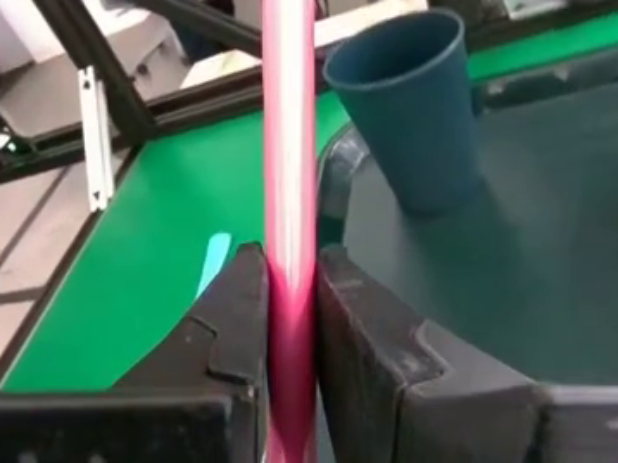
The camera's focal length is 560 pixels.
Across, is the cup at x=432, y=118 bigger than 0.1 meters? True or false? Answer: false
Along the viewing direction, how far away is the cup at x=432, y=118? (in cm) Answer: 31.1 centimeters or so.
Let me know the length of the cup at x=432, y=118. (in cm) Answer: 12.0 centimeters or so.
